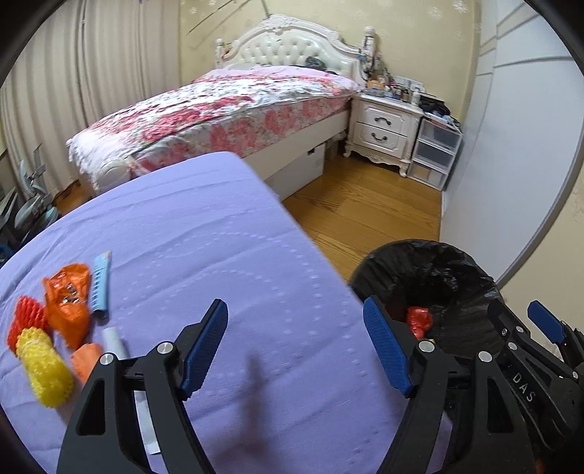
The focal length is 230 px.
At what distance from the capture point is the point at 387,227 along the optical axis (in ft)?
3.800

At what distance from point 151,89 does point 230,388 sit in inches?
126.24

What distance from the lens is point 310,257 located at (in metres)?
0.186

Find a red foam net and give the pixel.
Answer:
(24, 321)

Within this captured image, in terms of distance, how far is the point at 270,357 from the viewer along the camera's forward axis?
12.9cm

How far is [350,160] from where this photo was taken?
1.673 metres

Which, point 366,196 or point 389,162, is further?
point 389,162

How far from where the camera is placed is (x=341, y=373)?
0.400 ft

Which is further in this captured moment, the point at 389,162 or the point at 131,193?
the point at 389,162

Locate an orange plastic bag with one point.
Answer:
(68, 303)

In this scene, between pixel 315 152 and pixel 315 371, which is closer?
pixel 315 371

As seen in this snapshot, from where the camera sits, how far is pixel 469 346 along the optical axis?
23.7cm

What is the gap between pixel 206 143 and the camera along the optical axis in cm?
62.1

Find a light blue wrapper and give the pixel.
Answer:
[100,284]

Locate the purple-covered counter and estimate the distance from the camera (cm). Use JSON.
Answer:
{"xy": [219, 237], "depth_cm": 20.0}

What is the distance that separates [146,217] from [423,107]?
69.91 inches

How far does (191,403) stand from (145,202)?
248 millimetres

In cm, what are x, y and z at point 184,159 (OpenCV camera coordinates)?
(-33.0, -25.2, 57.3)

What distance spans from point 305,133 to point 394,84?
1088mm

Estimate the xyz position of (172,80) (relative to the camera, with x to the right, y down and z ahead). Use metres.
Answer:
(-1.630, -2.180, 2.032)

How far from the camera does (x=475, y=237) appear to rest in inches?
23.17

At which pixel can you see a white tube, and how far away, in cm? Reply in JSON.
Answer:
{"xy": [115, 339], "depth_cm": 11.0}

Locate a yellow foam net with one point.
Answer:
(46, 368)
